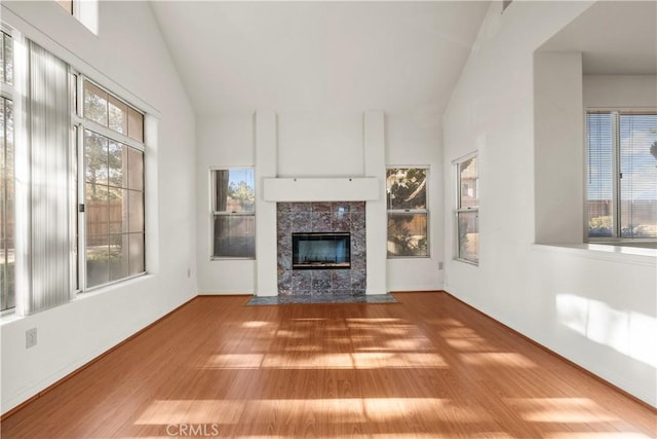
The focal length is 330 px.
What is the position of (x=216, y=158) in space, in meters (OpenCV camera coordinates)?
(-1.87, -1.01, 5.51)

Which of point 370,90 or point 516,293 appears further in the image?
point 370,90

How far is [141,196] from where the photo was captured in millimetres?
4031

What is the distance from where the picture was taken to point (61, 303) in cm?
256

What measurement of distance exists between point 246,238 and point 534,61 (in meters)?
4.54

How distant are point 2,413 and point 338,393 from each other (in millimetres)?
2090

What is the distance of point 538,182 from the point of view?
10.6ft

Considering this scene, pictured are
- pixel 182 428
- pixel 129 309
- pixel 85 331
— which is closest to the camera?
pixel 182 428

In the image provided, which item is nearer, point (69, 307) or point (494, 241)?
point (69, 307)

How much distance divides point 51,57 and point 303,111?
11.3ft

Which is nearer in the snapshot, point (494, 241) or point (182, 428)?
point (182, 428)

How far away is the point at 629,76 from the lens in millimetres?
3787

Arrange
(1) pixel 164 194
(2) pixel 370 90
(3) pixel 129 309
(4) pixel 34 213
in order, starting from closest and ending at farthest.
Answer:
(4) pixel 34 213 → (3) pixel 129 309 → (1) pixel 164 194 → (2) pixel 370 90

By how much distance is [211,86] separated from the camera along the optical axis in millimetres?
5027

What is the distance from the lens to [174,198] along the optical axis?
4.61m

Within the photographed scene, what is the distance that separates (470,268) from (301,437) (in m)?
3.55

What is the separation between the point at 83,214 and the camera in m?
3.01

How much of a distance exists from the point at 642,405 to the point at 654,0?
291 cm

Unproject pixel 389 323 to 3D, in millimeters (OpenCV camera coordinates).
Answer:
(722, 1226, 3910)

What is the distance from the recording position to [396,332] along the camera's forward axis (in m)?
3.57

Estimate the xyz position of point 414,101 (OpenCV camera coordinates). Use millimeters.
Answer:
(1385, -1907, 5344)

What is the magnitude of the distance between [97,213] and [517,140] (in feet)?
14.2

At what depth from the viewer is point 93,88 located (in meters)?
3.19
